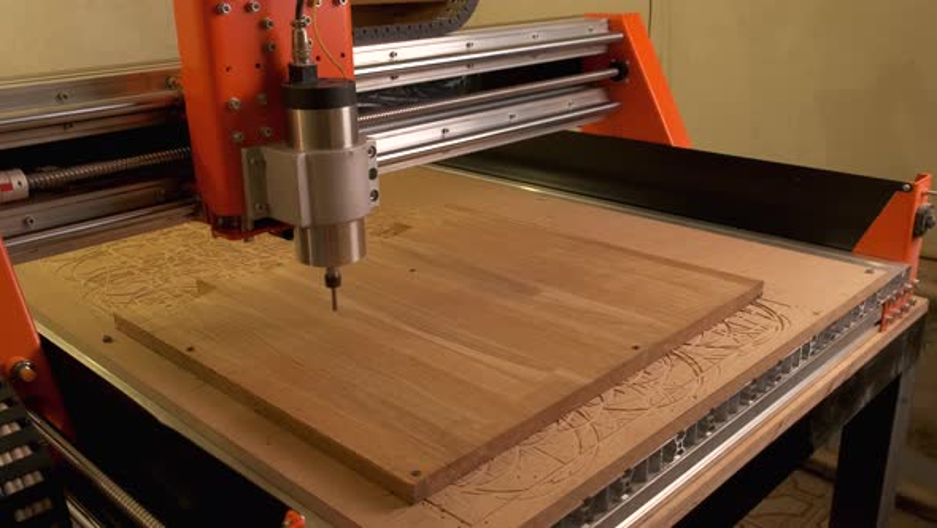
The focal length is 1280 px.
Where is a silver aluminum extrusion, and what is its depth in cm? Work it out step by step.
Pixel: (480, 62)
Endpoints: (359, 81), (623, 37)
Size in the image = √((623 − 359)² + (81 − 37)²) = 268 px
Actual size ≈ 35.3 cm
Depth = focal length × actual size / size in the image = 1280 × 35.3 / 268 = 168.6 cm
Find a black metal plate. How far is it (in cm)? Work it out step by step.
Pixel: (697, 186)
Endpoints: (447, 161), (879, 212)
Size in the image = √((879 − 447)² + (212 − 161)²) = 435 px
Actual size ≈ 65.9 cm
Depth = focal length × actual size / size in the image = 1280 × 65.9 / 435 = 193.9 cm
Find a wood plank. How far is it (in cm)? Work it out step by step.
Pixel: (440, 341)
Endpoints: (126, 331), (759, 293)
Size in the image = √((759 − 126)² + (331 − 293)²) = 634 px
Actual size ≈ 75.8 cm
Depth = focal length × actual size / size in the image = 1280 × 75.8 / 634 = 153.0 cm
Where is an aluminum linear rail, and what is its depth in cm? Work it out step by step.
Pixel: (489, 126)
Endpoints: (378, 151), (616, 104)
Size in the image = √((616 − 378)² + (151 − 104)²) = 243 px
Actual size ≈ 32.7 cm
Depth = focal length × actual size / size in the image = 1280 × 32.7 / 243 = 172.2 cm
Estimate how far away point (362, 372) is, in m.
1.447
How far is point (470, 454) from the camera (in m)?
1.308
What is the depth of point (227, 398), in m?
1.443
